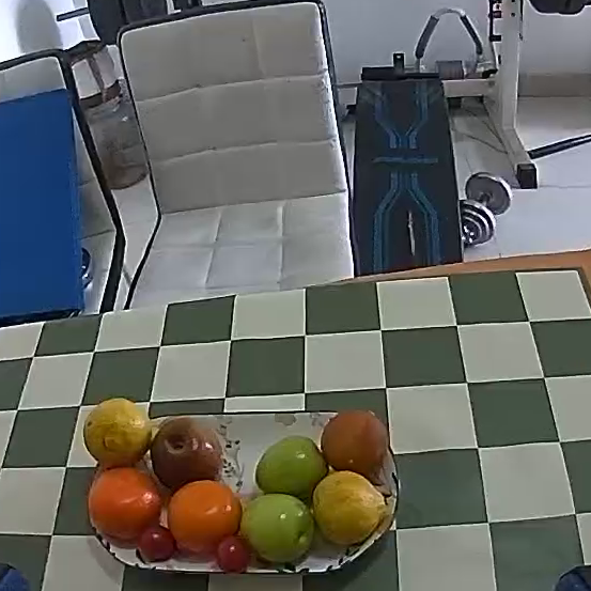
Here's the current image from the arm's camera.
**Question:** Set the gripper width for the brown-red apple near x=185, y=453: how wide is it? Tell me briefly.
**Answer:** Close to 6.4cm.

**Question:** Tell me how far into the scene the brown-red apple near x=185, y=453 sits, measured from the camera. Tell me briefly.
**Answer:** Roughly 54.5cm from the viewpoint.

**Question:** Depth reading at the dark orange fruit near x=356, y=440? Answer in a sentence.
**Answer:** It's about 52.5cm away.

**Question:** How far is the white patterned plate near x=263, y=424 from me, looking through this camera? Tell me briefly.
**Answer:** Depth: 59.9cm.

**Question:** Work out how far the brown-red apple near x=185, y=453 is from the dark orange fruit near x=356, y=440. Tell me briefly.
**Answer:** Straight line: 14.2cm.

